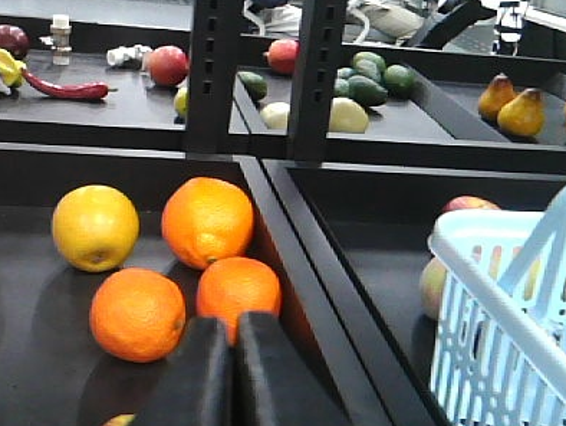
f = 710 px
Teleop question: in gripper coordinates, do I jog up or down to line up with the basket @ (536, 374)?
down

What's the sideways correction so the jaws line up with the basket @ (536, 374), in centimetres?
right 17.8 cm

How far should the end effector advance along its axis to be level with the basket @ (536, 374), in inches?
9.2 in

